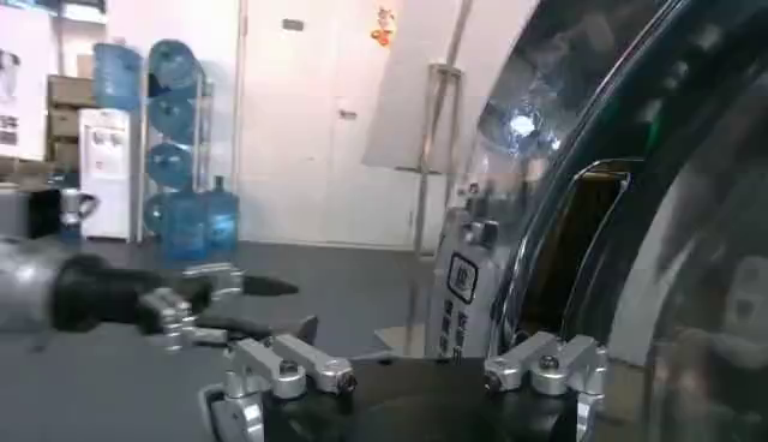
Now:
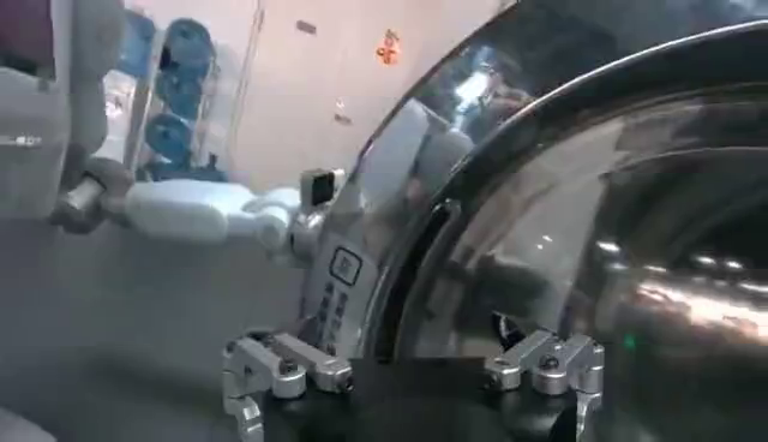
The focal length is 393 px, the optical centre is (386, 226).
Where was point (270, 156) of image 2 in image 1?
[279, 168]
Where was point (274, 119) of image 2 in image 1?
[276, 128]
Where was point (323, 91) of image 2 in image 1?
[322, 90]
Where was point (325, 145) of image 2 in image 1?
[334, 147]
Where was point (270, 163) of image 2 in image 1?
[280, 175]
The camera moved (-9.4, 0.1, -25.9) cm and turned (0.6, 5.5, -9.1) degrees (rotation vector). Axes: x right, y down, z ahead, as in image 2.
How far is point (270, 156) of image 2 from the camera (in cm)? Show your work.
In image 1: (279, 168)
Lens distortion: small
With the camera's turn undone = (279, 168) rotated by (-0.6, -5.5, 9.1) degrees = (248, 151)
Disparity in x = 248 - 270 = -22 px
Pixels from centre = 248 - 386 = -138 px
Depth = (focal length · move right - pixels from centre · move ahead) / disparity = (393 · (-9.4) - (-138) · (-25.9)) / (-22) = (-3694.2 - 3574.2) / (-22) = -7268.4 / (-22) = 330.4 cm
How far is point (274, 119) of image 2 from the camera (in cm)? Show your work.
In image 1: (276, 128)
Lens distortion: small
With the camera's turn undone = (276, 128) rotated by (-0.6, -5.5, 9.1) degrees = (252, 110)
Disparity in x = 252 - 274 = -22 px
Pixels from centre = 252 - 386 = -134 px
Depth = (focal length · move right - pixels from centre · move ahead) / disparity = (393 · (-9.4) - (-134) · (-25.9)) / (-22) = (-3694.2 - 3470.6) / (-22) = -7164.8 / (-22) = 325.7 cm
